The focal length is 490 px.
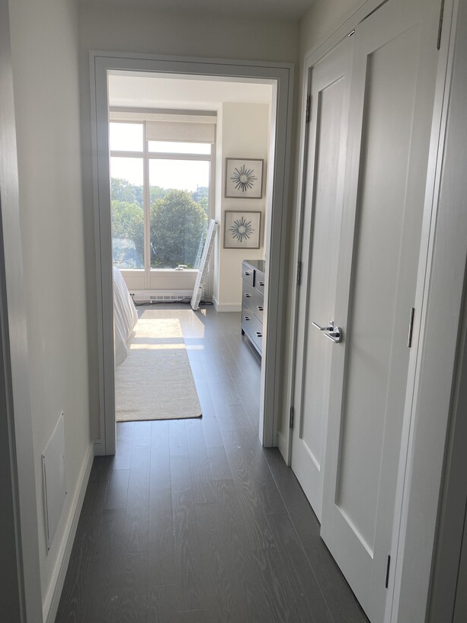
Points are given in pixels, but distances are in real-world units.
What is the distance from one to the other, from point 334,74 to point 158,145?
5364mm

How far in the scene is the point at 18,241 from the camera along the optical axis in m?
1.20

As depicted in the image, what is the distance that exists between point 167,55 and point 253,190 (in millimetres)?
4250

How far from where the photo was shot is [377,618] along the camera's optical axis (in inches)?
67.7

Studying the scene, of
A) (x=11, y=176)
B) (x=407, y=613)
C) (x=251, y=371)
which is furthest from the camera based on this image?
(x=251, y=371)

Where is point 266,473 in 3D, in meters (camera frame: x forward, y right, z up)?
(2.76, 0.18, -0.91)

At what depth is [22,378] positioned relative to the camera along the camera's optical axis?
4.03ft

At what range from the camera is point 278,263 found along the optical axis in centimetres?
286

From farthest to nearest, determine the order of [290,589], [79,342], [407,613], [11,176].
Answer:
1. [79,342]
2. [290,589]
3. [407,613]
4. [11,176]

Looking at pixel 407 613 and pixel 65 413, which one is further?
pixel 65 413

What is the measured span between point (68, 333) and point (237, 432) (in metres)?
1.48

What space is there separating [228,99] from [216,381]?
12.9ft

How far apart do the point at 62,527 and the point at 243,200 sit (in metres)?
5.42

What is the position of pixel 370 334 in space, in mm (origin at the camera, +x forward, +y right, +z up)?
(1778, 493, -84)

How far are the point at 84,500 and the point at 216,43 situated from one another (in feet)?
8.03

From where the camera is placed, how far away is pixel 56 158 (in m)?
1.91

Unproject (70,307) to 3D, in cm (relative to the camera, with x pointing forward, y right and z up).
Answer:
(222, -74, 2)

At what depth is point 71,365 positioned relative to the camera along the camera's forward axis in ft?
7.37

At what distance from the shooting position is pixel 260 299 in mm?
4659

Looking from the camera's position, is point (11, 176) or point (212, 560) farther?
point (212, 560)

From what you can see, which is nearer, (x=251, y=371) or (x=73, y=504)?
(x=73, y=504)

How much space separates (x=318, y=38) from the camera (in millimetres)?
2324

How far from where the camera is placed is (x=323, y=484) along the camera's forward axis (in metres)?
2.23
